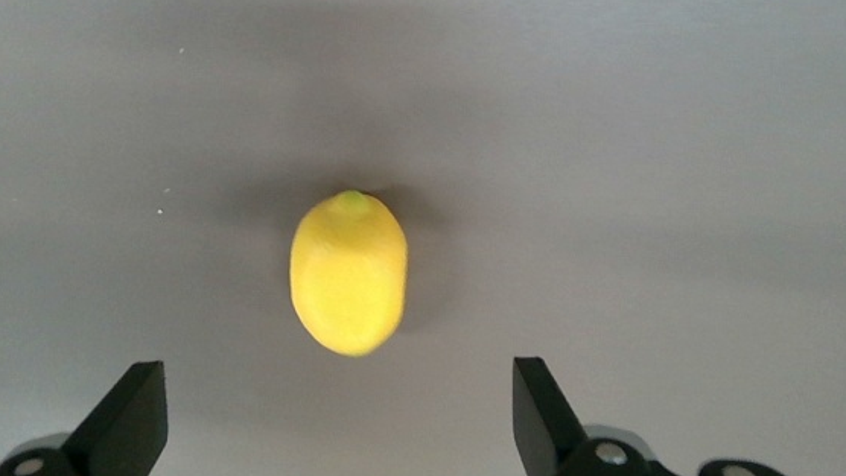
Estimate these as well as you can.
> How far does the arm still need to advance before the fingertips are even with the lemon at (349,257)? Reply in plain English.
Something like 12.1 cm.
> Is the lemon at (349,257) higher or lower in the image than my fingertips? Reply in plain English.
The lemon at (349,257) is higher in the image.
